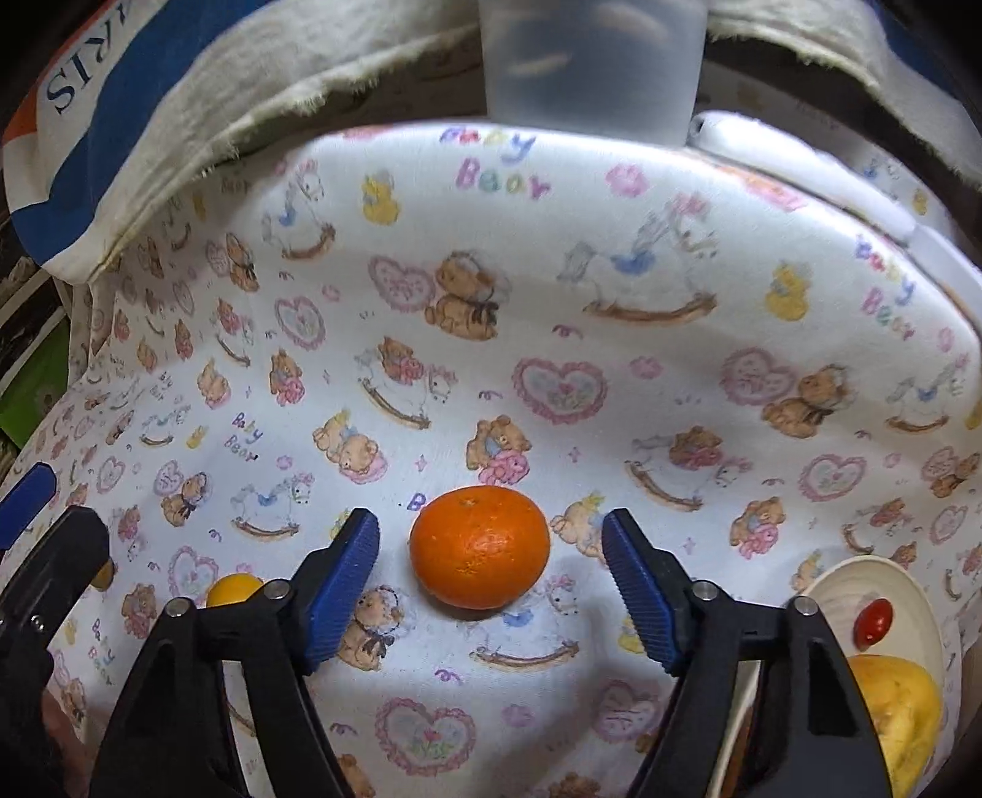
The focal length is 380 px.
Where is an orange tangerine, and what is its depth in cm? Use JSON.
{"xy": [479, 549], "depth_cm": 11.5}
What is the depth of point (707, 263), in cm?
8.7
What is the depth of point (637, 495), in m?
0.157
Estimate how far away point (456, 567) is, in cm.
11.5
